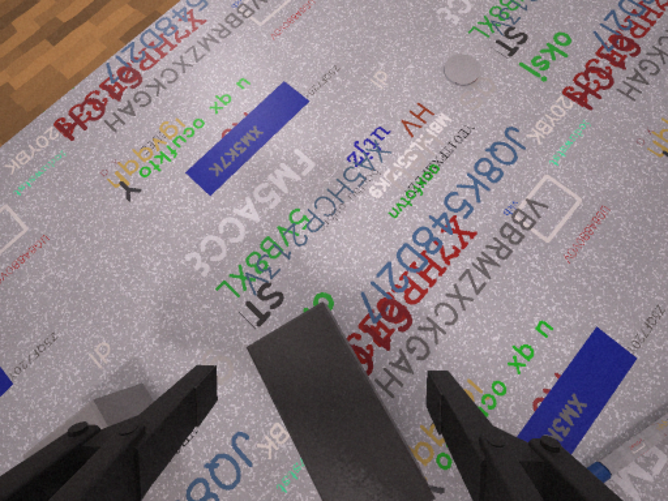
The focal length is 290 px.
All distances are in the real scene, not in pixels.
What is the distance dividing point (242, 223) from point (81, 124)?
142 mm

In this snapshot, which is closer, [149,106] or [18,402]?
[18,402]

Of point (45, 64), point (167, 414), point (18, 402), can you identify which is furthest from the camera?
point (45, 64)

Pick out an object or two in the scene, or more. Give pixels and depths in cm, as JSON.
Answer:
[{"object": "pencil", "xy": [630, 449], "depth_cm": 14.8}, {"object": "block", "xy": [335, 412], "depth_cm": 12.7}, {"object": "coin", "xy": [462, 69], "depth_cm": 20.5}]

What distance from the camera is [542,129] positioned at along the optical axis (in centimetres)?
19.6

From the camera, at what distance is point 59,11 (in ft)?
3.75

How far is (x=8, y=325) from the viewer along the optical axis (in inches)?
7.04

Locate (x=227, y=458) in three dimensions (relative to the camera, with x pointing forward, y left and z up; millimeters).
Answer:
(159, 58, -114)

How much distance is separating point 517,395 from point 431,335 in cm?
5.5

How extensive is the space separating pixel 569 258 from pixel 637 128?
106mm

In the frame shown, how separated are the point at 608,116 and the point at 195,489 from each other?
34.2cm

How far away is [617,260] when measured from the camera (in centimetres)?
17.5

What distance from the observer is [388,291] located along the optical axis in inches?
6.92

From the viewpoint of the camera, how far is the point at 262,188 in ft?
0.63

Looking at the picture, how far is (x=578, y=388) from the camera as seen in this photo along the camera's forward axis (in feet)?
0.53

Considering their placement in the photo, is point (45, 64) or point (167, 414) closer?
point (167, 414)

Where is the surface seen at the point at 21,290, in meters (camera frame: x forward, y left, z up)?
(0.183, 0.197, -0.025)

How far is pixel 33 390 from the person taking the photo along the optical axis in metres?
0.17
